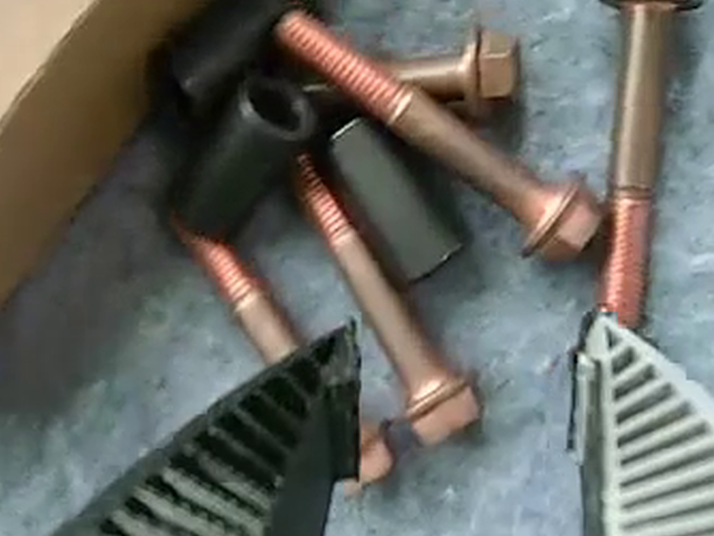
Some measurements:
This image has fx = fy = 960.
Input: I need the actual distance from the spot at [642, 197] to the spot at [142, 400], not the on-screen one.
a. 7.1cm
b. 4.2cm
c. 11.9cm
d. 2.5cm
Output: c.
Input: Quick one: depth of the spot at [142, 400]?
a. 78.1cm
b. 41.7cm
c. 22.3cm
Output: c.
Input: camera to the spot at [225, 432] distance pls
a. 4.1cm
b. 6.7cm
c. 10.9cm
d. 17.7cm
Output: c.
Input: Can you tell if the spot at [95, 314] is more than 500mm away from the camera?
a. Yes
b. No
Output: b.
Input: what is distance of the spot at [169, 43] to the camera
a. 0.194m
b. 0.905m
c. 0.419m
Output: a.
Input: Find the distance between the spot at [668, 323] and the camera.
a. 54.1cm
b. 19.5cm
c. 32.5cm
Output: b.
